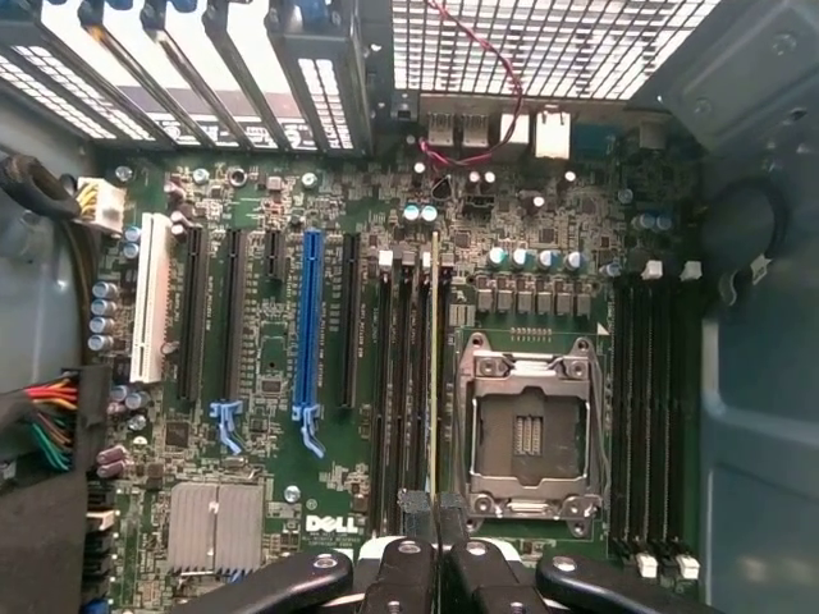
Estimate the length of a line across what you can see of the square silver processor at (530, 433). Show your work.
Real size ~ 8.3 cm
Edge pixels: (526, 517), (535, 353)
Size in pixels = sqrt((535 - 526)**2 + (517 - 353)**2) = 164 px
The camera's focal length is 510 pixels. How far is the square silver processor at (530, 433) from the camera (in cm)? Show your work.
Depth = focal length * real size / size in pixels = 510 * 8.3 / 164 = 25.8 cm
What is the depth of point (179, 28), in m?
0.17
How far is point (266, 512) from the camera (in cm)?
25.9
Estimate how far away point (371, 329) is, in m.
0.27
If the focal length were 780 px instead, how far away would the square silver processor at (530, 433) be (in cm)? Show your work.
Depth = focal length * real size / size in pixels = 780 * 8.3 / 164 = 39.5 cm
